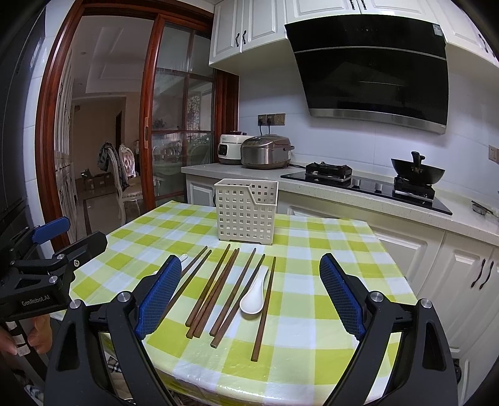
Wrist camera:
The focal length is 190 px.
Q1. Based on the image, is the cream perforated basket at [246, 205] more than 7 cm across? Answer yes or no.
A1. yes

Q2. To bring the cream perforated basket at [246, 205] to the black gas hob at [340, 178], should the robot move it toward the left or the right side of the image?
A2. right

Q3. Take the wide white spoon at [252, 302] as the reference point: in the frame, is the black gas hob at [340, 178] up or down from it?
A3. up

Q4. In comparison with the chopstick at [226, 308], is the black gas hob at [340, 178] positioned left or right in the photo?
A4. right

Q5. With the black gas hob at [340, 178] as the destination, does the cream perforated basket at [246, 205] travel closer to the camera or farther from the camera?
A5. farther

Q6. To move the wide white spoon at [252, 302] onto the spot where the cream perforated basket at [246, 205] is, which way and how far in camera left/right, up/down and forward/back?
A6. left by 1.1 cm, up by 15.4 cm and forward by 17.6 cm

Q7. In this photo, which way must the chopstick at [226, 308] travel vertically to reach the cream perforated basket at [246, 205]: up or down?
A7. up

